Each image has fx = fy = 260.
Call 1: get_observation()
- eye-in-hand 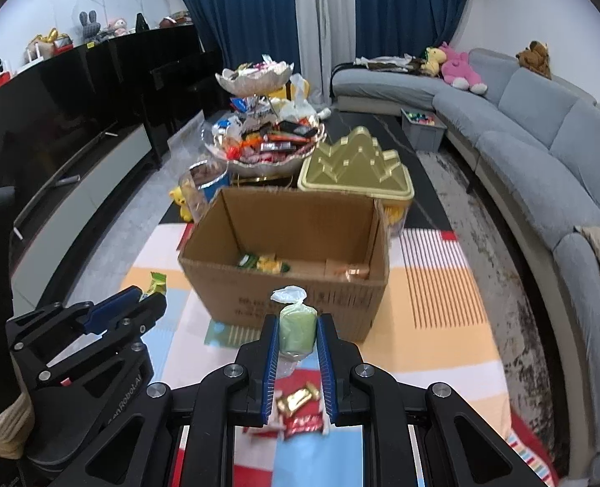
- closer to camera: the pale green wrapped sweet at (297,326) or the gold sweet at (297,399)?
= pale green wrapped sweet
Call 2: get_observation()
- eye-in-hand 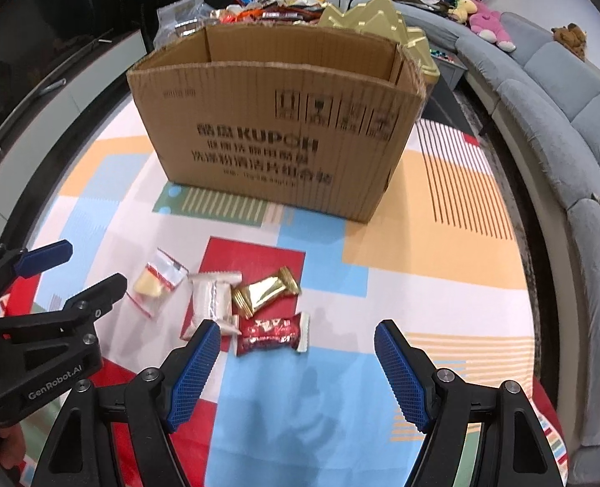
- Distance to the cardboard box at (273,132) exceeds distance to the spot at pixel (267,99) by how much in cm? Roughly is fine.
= 3
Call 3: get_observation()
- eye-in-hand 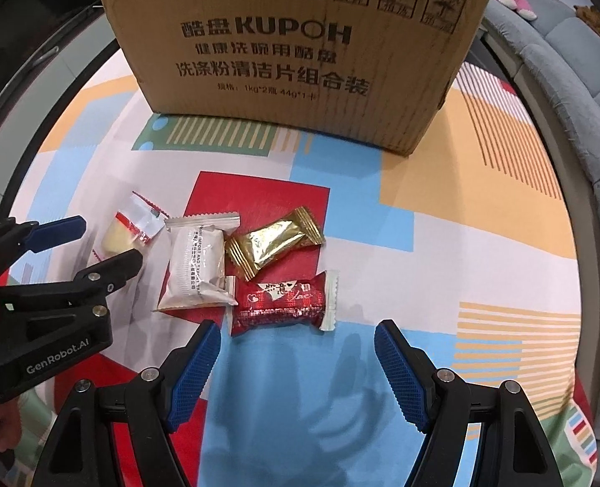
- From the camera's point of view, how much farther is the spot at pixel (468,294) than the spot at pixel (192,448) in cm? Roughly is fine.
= 3
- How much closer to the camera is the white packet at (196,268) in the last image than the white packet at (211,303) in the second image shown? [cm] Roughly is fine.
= 6
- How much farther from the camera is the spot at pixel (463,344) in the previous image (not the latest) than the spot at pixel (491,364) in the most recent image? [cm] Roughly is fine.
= 7
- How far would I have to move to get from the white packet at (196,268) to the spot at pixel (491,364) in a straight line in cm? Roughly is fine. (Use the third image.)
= 20
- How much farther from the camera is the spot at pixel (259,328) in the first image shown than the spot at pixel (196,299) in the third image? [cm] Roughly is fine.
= 24
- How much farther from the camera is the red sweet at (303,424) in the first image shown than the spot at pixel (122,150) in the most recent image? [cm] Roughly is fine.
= 7
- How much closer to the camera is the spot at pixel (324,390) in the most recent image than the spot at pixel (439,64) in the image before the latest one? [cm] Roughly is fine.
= 97
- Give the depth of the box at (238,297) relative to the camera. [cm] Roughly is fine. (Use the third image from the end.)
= 29
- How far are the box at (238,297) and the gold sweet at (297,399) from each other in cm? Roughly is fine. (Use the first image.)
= 15
